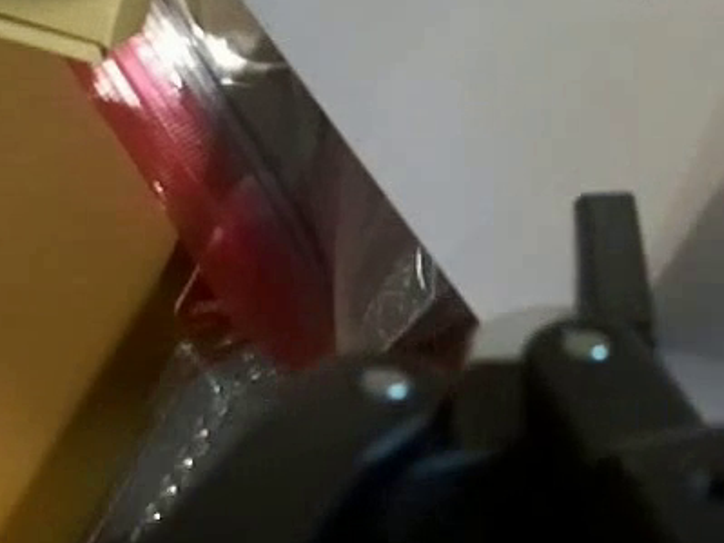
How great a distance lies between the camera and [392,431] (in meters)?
0.114

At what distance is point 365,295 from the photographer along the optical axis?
0.343 metres

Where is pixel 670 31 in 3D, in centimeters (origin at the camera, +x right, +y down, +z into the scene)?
(4.2, -3.3, 17.8)

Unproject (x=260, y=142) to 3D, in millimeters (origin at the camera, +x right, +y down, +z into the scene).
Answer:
(-27, -36, 378)

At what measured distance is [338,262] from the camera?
363 mm

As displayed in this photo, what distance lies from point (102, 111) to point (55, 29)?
0.056 metres

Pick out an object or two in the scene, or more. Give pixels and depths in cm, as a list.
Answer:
- red strip [236,244]: 38.8 cm

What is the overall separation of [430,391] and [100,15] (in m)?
0.240

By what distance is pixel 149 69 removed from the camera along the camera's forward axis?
0.373 meters

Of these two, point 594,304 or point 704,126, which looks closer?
point 594,304

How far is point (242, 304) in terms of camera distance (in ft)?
1.297

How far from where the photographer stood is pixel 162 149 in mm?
385

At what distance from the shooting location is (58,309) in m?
0.445

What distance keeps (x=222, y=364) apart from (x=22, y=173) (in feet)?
0.283

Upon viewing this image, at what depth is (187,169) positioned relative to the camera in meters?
0.384

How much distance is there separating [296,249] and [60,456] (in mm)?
138
